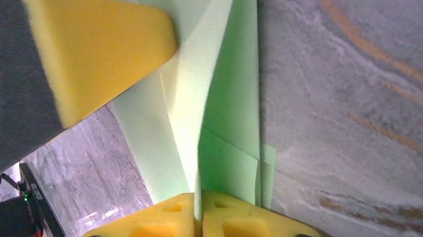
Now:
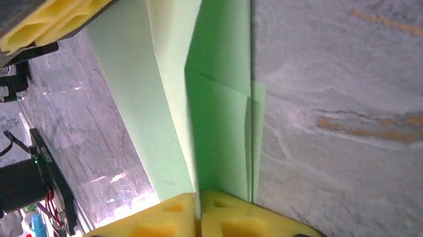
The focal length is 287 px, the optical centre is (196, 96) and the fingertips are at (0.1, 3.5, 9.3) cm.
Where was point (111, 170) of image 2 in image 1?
[104, 206]
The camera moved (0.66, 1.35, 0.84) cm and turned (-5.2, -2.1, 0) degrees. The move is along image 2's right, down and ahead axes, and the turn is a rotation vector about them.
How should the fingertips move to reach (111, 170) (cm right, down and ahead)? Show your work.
Same point in image 1: (104, 206)
Lens distortion: too large to triangulate
Estimated depth ≈ 18.5 cm
Right of the camera = (x - centre x) · depth / focal length = (111 - 196) · 18.5 / 287 = -5.5 cm
Down from the camera = (y - centre y) · depth / focal length = (170 - 96) · 18.5 / 287 = 4.8 cm
From the fingertips = (right, down, depth) - fingertips = (-5.5, 4.8, 18.5) - (0.1, 3.5, 9.3) = (-5.6, 1.3, 9.2) cm
Would closing now pinch that exact spot? no
